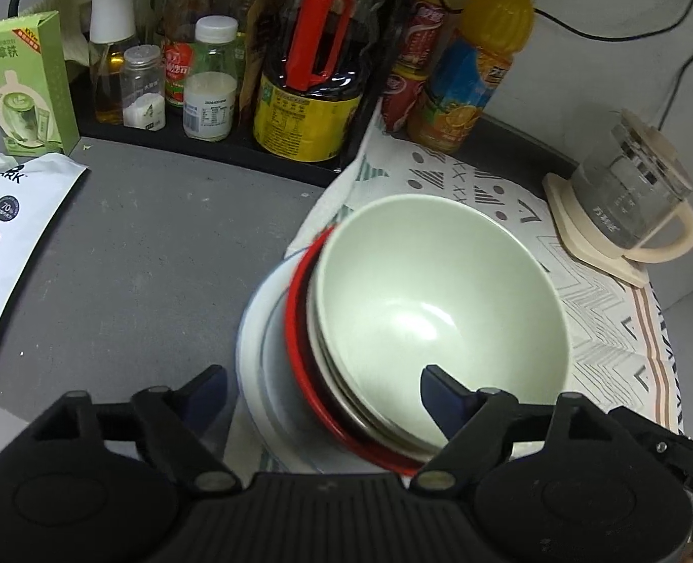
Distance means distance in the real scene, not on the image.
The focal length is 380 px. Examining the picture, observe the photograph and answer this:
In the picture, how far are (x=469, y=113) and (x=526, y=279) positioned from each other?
0.290m

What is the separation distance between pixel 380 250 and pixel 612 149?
40.7 cm

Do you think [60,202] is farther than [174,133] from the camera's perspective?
No

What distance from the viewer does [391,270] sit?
236 mm

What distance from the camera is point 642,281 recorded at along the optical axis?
47.5 cm

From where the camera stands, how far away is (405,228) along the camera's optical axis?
226 millimetres

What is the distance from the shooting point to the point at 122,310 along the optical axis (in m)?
0.262

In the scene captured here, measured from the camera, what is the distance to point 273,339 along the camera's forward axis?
229 millimetres

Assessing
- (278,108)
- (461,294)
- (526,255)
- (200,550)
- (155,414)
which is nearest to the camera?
(200,550)

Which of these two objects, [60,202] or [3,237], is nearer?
[3,237]

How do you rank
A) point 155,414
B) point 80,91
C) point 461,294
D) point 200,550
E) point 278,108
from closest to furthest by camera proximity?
point 200,550, point 155,414, point 461,294, point 278,108, point 80,91

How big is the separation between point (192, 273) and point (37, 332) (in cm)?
14.7

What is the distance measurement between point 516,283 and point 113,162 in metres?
0.391

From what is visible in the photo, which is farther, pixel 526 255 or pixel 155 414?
pixel 526 255

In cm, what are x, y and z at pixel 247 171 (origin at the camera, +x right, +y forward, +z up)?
(-10.2, 37.2, 11.5)

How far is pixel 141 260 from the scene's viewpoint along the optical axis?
0.945 ft

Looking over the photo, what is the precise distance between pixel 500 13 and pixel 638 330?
1.571ft

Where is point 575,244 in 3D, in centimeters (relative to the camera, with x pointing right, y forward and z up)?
(31.3, 44.5, 5.0)

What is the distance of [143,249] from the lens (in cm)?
29.4

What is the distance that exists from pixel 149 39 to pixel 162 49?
2.4 cm

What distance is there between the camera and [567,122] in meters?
0.492

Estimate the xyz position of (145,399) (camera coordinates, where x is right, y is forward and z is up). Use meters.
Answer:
(-0.053, 0.087, -0.032)

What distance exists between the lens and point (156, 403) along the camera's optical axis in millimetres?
85
